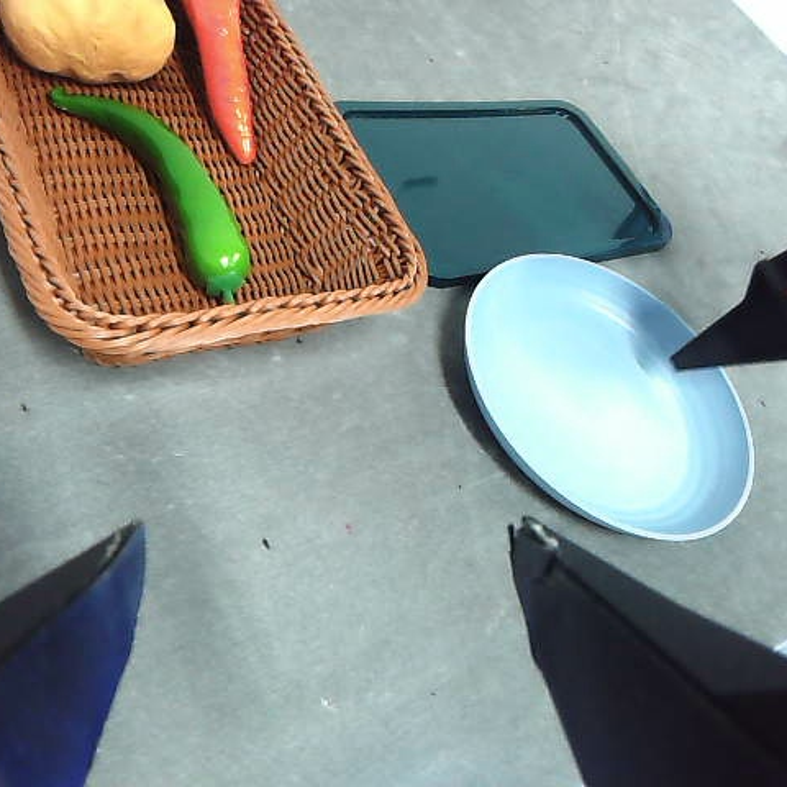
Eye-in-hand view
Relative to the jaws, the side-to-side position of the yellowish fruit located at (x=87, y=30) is thirteen centimetres to the left.
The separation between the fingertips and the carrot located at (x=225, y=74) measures thirty-eight centimetres.
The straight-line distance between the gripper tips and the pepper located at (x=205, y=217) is twenty-eight centimetres.
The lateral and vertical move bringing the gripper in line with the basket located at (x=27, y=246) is twelve centimetres to the left and two centimetres up.
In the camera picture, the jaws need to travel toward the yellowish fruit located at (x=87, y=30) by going up.
